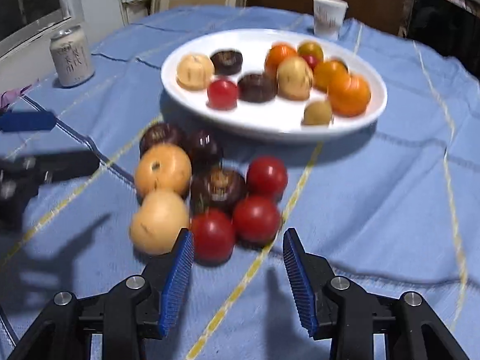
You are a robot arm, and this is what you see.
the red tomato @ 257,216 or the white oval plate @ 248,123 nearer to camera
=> the red tomato
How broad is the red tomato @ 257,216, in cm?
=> 2.9 cm
